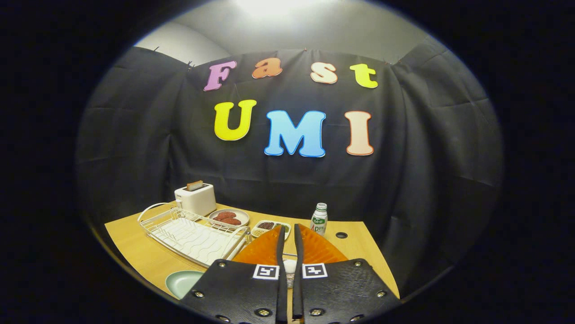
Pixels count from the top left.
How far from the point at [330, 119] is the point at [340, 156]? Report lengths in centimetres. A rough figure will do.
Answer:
24
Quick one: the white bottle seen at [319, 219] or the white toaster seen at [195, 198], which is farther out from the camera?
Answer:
white toaster
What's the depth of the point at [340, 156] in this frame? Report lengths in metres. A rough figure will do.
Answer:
0.78
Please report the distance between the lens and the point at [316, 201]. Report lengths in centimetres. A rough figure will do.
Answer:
82
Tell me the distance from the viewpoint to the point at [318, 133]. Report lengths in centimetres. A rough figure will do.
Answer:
79
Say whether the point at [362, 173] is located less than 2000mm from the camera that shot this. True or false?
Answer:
true
